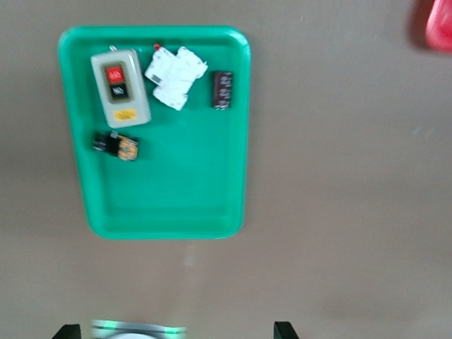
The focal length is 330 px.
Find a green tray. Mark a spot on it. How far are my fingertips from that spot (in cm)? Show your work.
Where the fingertips would meet: at (179, 328), depth: about 16.4 cm
Green tray: at (172, 193), depth: about 56.0 cm
Ahead = object depth - fingertip depth = 56.0 - 16.4 = 39.6 cm
Right of the fingertips: about -3.7 cm
Down from the fingertips: about -8.2 cm
Straight-line distance = sqrt(ahead^2 + right^2 + down^2) = sqrt(39.6^2 + (-3.7)^2 + (-8.2)^2) = 40.6 cm
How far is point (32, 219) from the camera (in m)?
0.579
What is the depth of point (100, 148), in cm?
48.8
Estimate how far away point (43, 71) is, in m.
0.471
